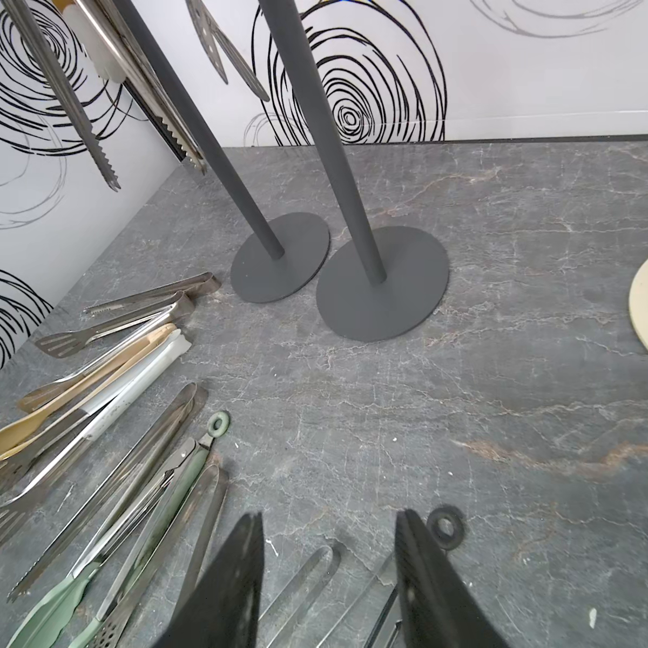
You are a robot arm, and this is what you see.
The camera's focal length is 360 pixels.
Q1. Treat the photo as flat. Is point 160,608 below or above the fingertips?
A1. below

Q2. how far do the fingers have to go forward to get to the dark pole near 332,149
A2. 22.7 centimeters

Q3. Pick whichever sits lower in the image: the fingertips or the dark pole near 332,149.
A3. the fingertips

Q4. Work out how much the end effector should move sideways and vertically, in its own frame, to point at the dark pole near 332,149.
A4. right: 0.2 centimeters / up: 7.5 centimeters

